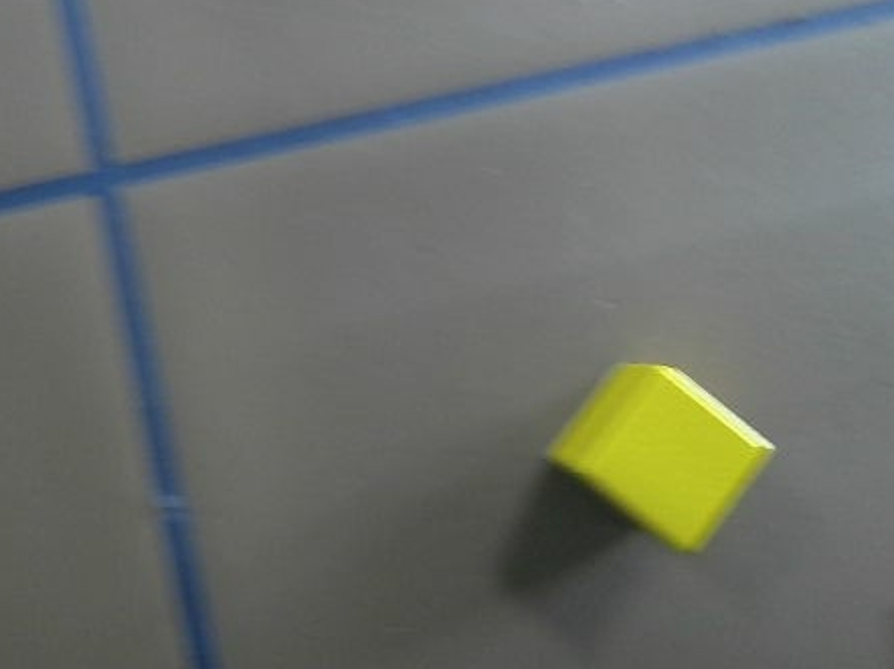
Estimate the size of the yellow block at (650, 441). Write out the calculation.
True span ~ 6.8 cm
Endpoints: (590, 397), (734, 502)
Apparent span = sqrt((734 - 590)**2 + (502 - 397)**2) = 178 px
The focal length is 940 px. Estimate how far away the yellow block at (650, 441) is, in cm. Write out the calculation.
Distance = focal length * true span / apparent span = 940 * 6.8 / 178 = 35.9 cm
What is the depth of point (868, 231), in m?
0.400
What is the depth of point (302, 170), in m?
0.386
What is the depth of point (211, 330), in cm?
37.9
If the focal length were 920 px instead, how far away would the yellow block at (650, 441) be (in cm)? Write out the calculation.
Distance = focal length * true span / apparent span = 920 * 6.8 / 178 = 35.1 cm
